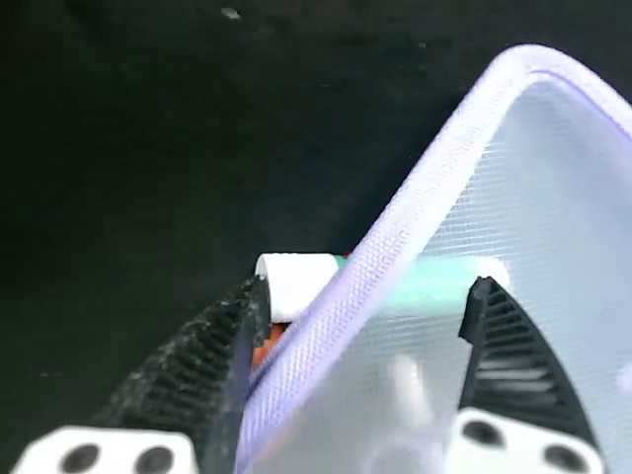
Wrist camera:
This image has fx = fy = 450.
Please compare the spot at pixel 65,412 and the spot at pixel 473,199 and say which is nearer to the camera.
spot at pixel 65,412
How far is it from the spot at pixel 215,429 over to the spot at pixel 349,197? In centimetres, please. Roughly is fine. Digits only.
9
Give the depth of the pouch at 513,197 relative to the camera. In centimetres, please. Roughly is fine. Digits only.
17
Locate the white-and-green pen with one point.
297,281
